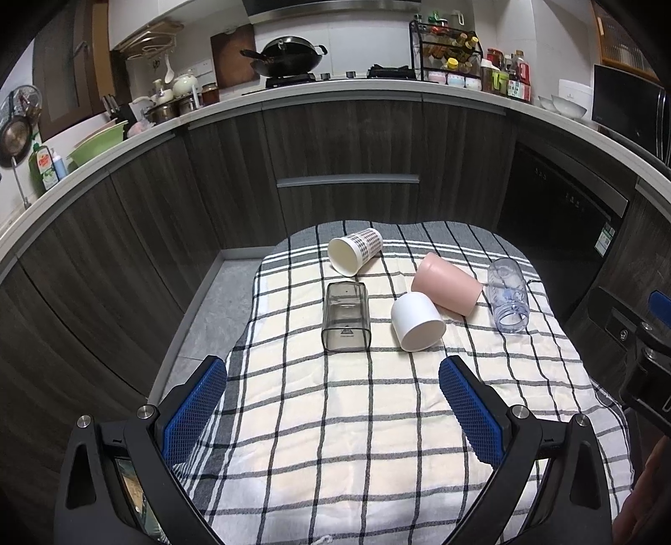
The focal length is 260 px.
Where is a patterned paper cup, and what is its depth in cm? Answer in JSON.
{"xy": [354, 250], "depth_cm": 43.4}
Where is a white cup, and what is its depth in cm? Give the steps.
Location: (416, 321)
Endpoints: (394, 332), (437, 310)
Apparent span = √((437 − 394)² + (332 − 310)²) = 48 px
Physical span ≈ 6.4 cm
Depth = focal length × physical span ÷ apparent span = 260 × 6.4 ÷ 48 = 34.7 cm
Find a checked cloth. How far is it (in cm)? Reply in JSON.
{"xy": [336, 419], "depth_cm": 29.1}
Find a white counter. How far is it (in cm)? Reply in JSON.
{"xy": [336, 90], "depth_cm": 71.3}
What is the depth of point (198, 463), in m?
0.240
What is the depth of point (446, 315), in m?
0.394
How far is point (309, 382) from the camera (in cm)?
33.3
